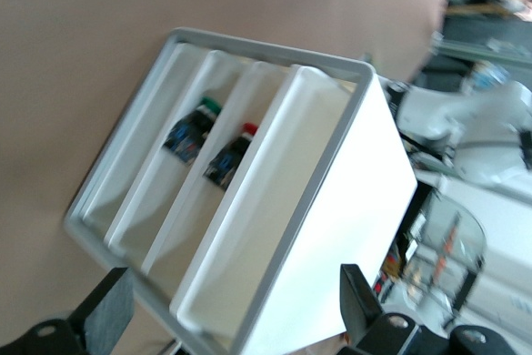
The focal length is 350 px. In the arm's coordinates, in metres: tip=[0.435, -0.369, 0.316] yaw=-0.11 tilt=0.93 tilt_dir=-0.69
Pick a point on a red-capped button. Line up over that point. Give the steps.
Red-capped button: at (229, 157)
Where the gripper would land: (8, 96)
Gap right in the image ≈ 0.138 m
Gap up in the image ≈ -0.071 m
Image right, in the arm's axes = (cos(yaw), sin(yaw)) = (cos(-0.11), sin(-0.11)) = (0.994, -0.110)
Image up, in the arm's axes = (-sin(yaw), cos(yaw)) = (0.110, 0.994)
Move = gap right × image right + gap up × image up = 0.138 × (0.994, -0.110) + (-0.071) × (0.110, 0.994) = (0.129, -0.086) m
Target = tip + move = (0.435, -0.369) + (0.129, -0.086) = (0.564, -0.455) m
Distance to move = √(0.129² + (-0.086)²) = 0.155 m
Already lined up (within 0.02 m)? 0.155 ≥ 0.02, so no
